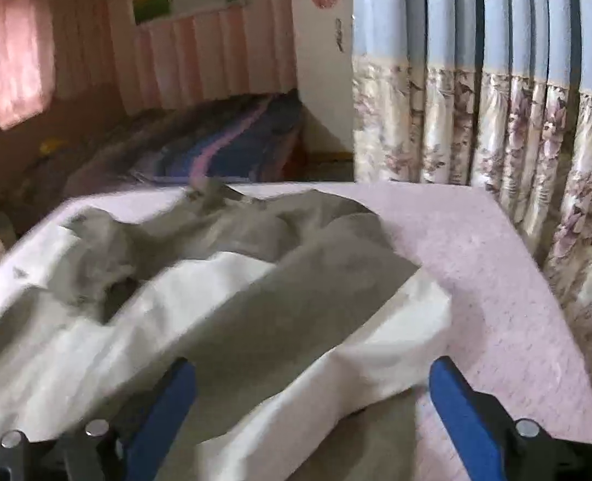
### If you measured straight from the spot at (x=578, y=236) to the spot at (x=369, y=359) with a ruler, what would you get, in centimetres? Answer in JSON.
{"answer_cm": 58.1}

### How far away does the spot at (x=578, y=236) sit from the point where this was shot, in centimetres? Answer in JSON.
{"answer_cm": 49.9}

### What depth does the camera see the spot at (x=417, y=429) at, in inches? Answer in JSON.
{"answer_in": 8.6}

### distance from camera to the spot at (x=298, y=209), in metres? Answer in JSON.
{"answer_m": 0.417}

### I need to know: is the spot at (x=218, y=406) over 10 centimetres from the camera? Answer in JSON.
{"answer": true}

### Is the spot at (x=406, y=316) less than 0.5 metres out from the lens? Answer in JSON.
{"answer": true}

